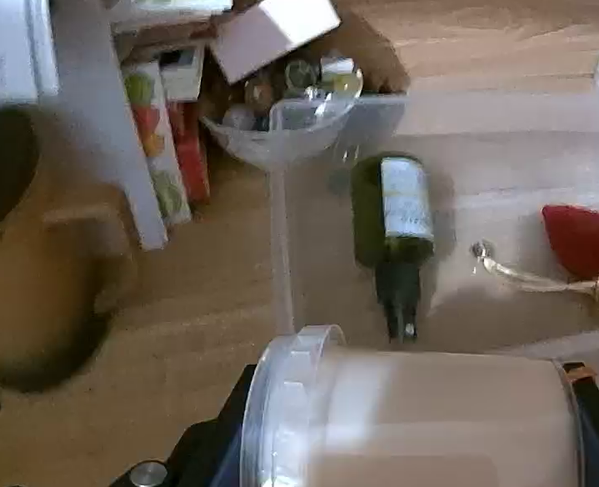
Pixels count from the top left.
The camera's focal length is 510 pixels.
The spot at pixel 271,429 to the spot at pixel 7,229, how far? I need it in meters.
0.141 m

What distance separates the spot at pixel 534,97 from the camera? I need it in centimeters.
25.8 cm

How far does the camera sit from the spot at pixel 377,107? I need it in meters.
0.262 m

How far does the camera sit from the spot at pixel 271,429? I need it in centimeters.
9.2 cm

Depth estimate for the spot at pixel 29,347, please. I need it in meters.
0.212 m

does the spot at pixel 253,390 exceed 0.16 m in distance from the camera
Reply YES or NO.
NO

